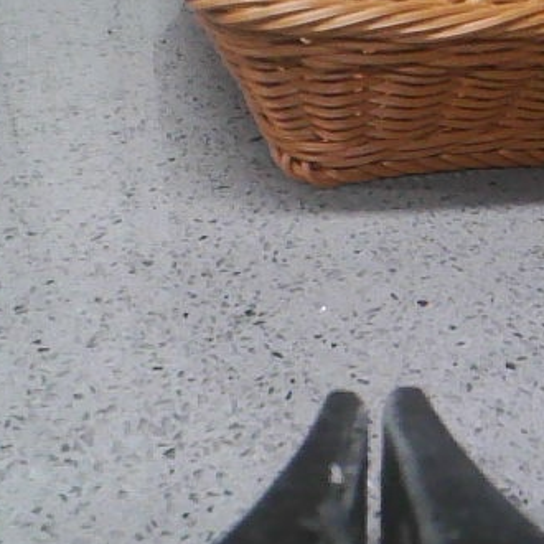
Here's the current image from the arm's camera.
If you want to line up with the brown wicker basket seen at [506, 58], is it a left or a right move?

Pretty sure it's right.

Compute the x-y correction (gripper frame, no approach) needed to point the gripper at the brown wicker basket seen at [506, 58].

Go 3.7 cm right and 4.5 cm up.

